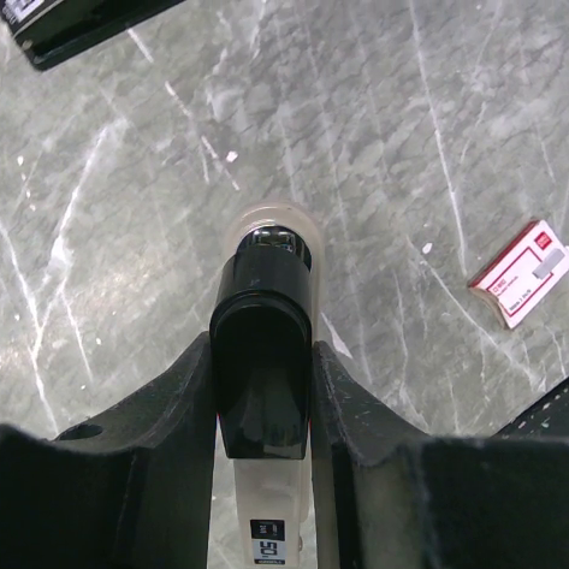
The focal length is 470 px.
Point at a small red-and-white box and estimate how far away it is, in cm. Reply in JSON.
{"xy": [528, 267], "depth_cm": 31.4}
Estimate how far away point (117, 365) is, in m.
0.291
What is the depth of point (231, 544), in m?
0.301
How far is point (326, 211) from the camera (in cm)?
30.8
